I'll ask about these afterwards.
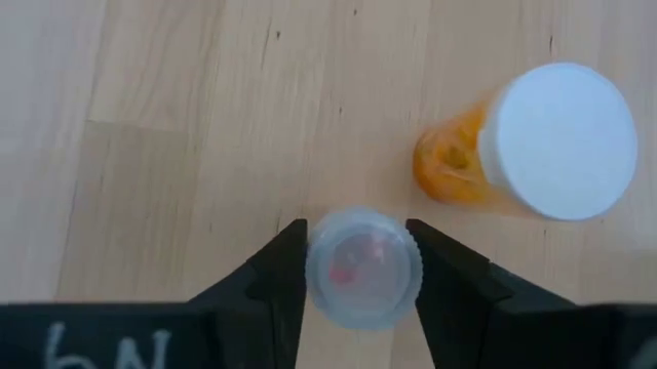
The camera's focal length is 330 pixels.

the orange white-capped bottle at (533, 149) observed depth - 9.0 cm
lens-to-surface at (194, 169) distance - 14.1 cm
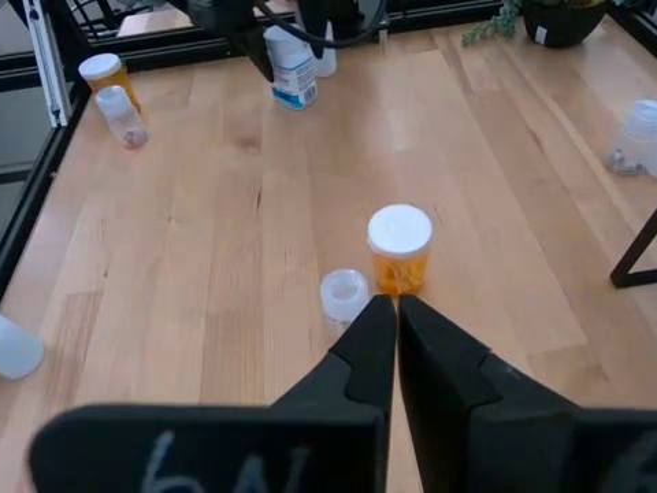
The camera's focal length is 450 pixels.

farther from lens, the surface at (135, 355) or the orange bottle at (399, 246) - the surface at (135, 355)
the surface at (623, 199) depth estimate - 38.5 cm
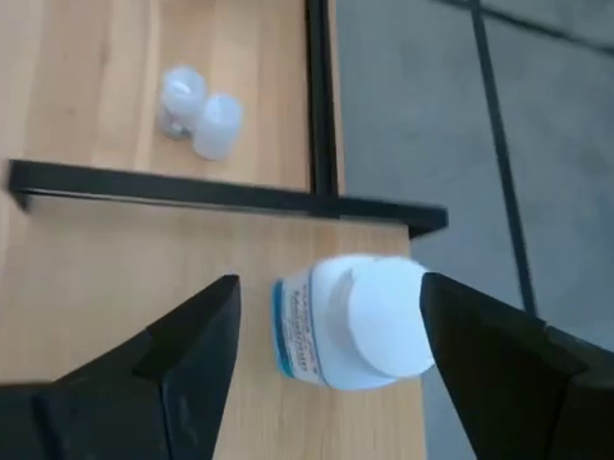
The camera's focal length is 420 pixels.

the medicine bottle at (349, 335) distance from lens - 13.1 cm
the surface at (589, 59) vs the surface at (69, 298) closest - the surface at (69, 298)
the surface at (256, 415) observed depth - 18.9 cm
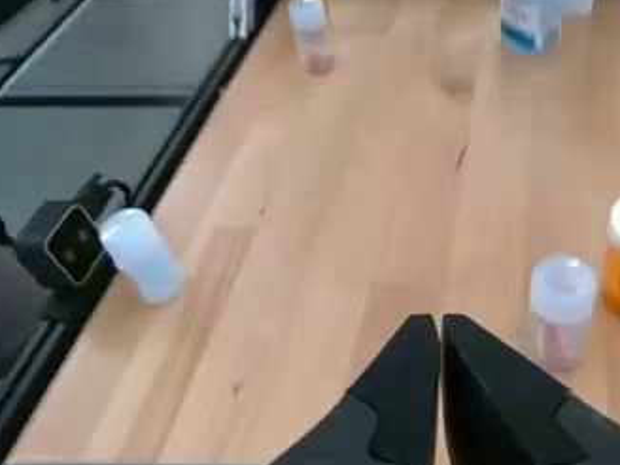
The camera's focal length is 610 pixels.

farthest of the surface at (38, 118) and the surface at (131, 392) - the surface at (38, 118)
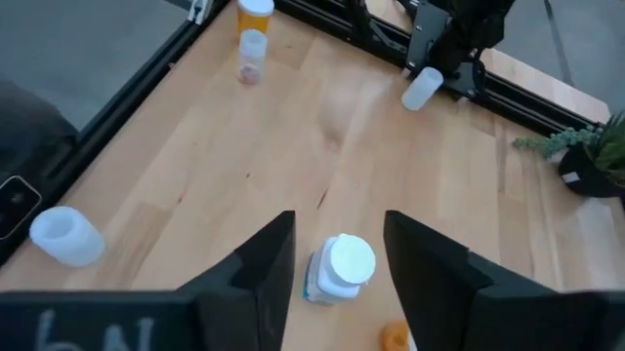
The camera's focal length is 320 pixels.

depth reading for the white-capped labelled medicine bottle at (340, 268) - 24.6 cm
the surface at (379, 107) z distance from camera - 46.9 cm
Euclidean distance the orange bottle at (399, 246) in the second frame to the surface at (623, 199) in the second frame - 23.9 cm
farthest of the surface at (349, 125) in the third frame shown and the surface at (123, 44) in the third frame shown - the surface at (349, 125) in the third frame shown
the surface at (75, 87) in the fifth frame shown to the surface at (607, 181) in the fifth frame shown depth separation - 80.1 cm
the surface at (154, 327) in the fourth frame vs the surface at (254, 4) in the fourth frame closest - the surface at (154, 327) in the fourth frame
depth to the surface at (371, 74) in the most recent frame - 50.1 cm
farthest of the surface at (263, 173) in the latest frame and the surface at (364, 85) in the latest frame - the surface at (364, 85) in the latest frame
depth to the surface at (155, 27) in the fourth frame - 289.6 cm
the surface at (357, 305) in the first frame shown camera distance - 8.8 cm
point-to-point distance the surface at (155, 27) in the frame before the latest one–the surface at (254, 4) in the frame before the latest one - 241.5 cm
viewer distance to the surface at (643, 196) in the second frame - 38.3 cm
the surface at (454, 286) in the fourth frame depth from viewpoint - 37.7 cm
